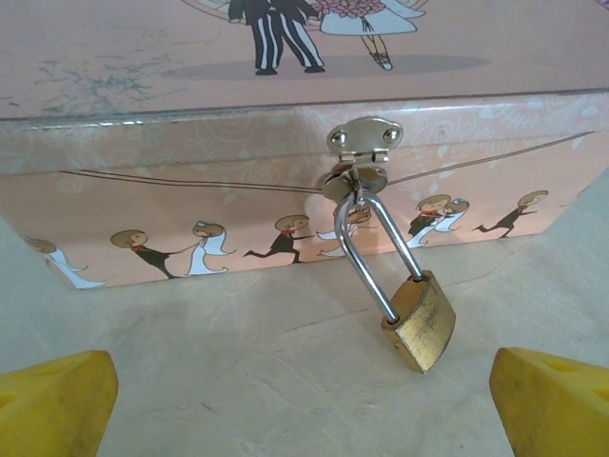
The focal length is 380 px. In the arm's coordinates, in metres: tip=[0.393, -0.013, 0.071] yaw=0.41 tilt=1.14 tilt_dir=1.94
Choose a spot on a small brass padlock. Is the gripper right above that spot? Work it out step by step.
Small brass padlock: pixel (417, 324)
Where the gripper would land: (289, 420)
Offset right in the image ≈ 0.044 m
Offset up in the image ≈ 0.027 m
Image right, in the arm's axes = (cos(yaw), sin(yaw)) = (cos(0.41), sin(0.41)) = (0.917, 0.399)
Image up, in the arm's axes = (-sin(yaw), cos(yaw)) = (-0.399, 0.917)
Move = offset right × image right + offset up × image up = 0.044 × (0.917, 0.399) + 0.027 × (-0.399, 0.917) = (0.030, 0.042) m
Target = tip + move = (0.393, -0.013) + (0.030, 0.042) = (0.423, 0.029) m
Distance to move = √(0.030² + 0.042²) = 0.052 m
Lined up (within 0.02 m)? 0.052 ≥ 0.02, so no
